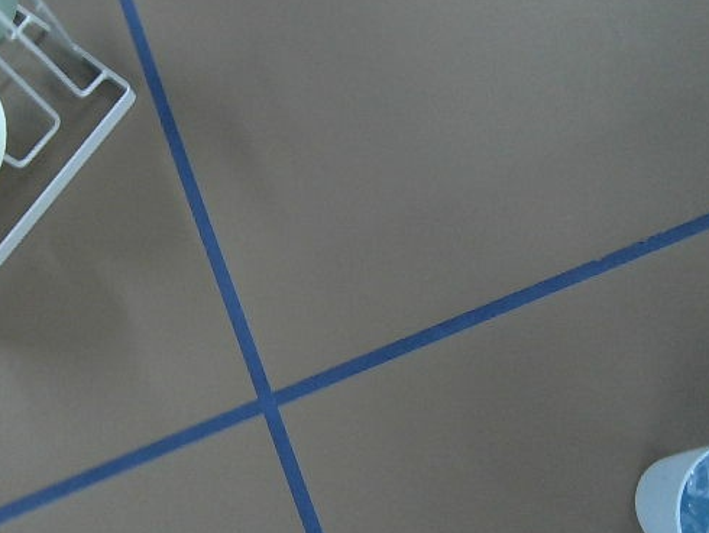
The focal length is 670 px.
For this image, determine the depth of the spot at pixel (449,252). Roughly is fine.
45 cm
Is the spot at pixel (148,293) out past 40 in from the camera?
No
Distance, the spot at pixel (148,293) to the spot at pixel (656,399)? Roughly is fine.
33 cm
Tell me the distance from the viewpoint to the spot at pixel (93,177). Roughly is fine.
47 cm
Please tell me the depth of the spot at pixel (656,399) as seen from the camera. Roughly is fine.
43 cm
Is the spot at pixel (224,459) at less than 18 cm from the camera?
No
